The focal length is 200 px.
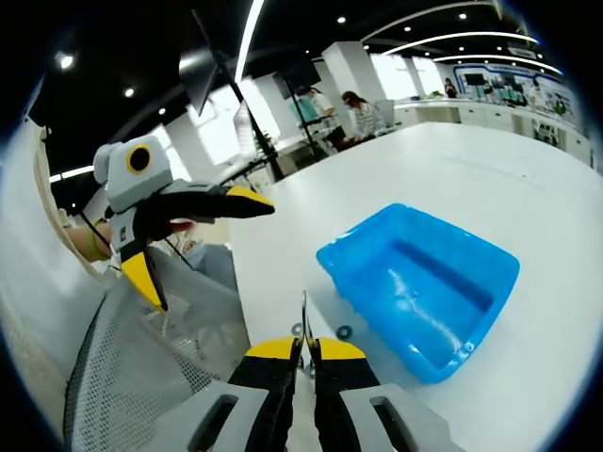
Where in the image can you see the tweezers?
(303, 325)

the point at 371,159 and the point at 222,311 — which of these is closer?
the point at 222,311

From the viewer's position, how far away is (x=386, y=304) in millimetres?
178

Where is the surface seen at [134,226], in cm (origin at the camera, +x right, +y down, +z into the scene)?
(-15.2, -1.4, 13.0)

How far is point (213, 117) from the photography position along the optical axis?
10.440 feet

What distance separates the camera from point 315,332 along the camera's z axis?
0.618 ft

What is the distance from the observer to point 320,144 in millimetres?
2216

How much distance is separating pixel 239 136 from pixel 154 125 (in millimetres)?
3908

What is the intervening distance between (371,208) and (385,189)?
74 millimetres

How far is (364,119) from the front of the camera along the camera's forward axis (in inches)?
67.66

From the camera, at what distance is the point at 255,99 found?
3.31 meters

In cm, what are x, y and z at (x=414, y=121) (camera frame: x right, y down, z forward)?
(165.3, -179.8, 225.6)

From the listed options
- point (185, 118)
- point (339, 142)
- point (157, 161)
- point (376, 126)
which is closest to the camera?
point (157, 161)

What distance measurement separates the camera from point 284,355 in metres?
0.08

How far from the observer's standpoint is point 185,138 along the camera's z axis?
10.383ft

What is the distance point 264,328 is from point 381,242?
0.17 m

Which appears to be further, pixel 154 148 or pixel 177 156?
pixel 177 156

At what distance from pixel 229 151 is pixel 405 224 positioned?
419.3cm
